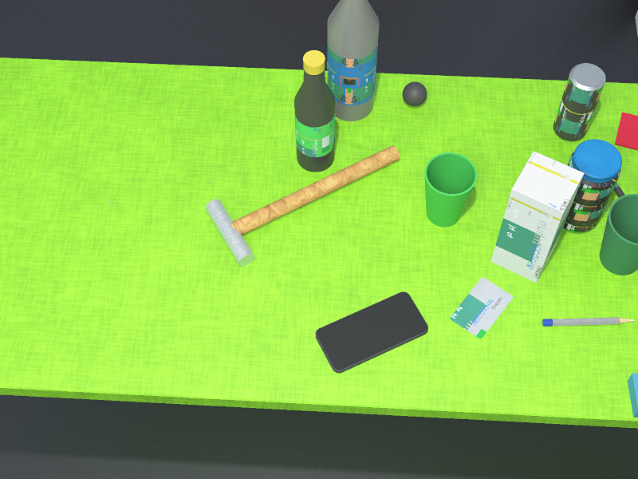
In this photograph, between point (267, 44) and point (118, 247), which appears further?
point (267, 44)

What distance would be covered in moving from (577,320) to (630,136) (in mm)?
350

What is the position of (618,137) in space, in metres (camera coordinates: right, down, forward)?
(0.475, -0.161, 1.575)

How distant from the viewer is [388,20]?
2.634 m

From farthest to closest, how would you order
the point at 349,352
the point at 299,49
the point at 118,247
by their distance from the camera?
the point at 299,49 > the point at 118,247 > the point at 349,352

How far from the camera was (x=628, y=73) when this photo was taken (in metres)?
2.538

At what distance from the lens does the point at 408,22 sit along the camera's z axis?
263.0 centimetres

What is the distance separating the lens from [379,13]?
2646 millimetres

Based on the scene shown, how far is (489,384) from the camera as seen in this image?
1367 mm

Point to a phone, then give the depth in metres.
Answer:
(371, 332), 1.399 metres

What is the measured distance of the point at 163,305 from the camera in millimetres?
1432

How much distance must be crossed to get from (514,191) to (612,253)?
21.1 centimetres

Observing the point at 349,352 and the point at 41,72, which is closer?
the point at 349,352

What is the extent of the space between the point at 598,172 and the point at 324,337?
1.447 ft

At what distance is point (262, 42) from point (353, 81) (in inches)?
44.73

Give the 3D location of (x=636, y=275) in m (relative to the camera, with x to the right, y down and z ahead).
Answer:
(0.464, 0.053, 1.452)

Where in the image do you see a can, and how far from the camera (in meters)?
[579,101], 1.487 meters

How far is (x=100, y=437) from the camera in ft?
6.734

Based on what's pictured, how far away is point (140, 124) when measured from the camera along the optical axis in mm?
1599
